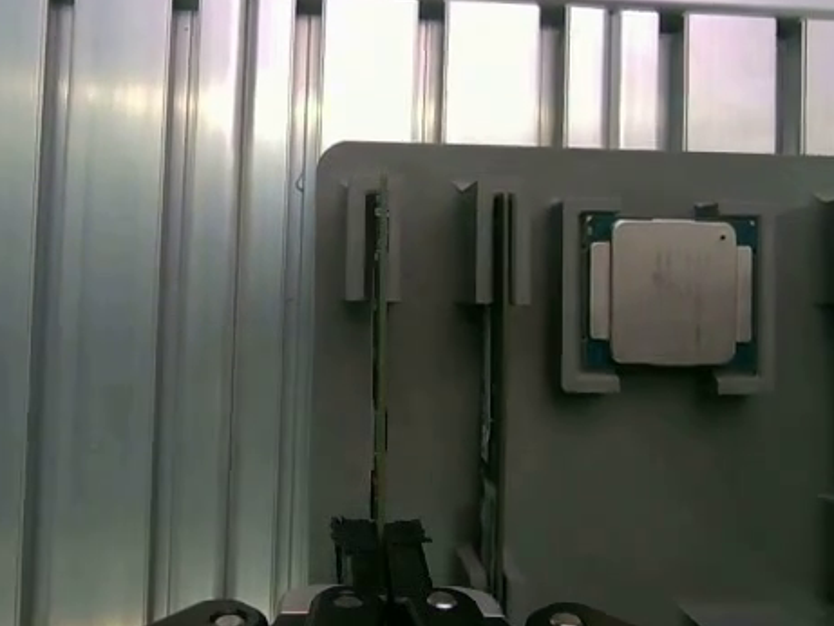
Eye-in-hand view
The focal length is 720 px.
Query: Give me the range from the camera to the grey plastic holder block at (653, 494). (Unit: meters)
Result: ~0.219 meters
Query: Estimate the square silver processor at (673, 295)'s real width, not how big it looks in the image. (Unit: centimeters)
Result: ~4.1 centimeters
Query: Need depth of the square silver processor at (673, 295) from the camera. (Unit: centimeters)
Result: ~20.8 centimeters
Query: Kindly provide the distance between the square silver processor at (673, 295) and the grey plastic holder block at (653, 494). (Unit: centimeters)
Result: ~6.3 centimeters
